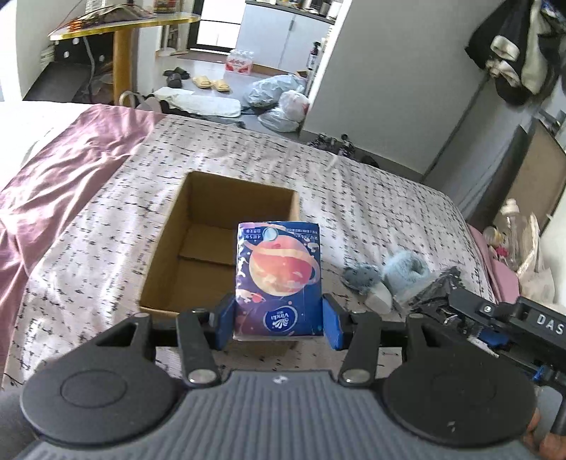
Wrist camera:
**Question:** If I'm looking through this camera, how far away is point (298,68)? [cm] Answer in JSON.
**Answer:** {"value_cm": 215.8}

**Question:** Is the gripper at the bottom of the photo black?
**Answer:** Yes, it is black.

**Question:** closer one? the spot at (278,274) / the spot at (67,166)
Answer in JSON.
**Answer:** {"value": "spot at (278,274)"}

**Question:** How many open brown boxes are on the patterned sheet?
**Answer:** There is one open brown box.

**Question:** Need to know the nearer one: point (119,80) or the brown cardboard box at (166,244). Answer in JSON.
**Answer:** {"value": "brown cardboard box at (166,244)"}

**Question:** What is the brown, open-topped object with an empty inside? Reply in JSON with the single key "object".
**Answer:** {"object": "cardboard box"}

